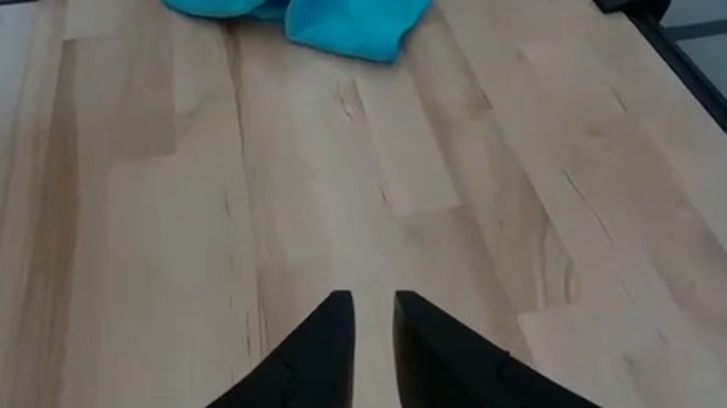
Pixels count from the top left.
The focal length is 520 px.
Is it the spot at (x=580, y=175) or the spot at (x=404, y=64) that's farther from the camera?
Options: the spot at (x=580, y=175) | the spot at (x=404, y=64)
the spot at (x=404, y=64)
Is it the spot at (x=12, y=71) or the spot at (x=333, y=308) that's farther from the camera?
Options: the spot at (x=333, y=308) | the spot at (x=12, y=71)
the spot at (x=12, y=71)
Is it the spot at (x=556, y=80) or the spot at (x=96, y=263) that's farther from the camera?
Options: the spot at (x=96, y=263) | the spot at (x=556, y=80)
the spot at (x=556, y=80)
